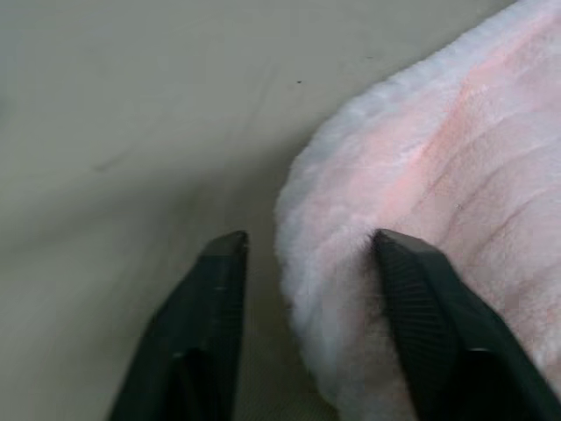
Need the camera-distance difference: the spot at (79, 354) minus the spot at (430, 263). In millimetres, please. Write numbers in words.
twenty-three millimetres
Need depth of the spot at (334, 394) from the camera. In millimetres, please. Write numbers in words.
seventy-eight millimetres
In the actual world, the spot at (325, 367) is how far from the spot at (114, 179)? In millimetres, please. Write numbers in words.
one hundred one millimetres
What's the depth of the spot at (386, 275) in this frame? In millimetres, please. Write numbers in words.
eighty-six millimetres
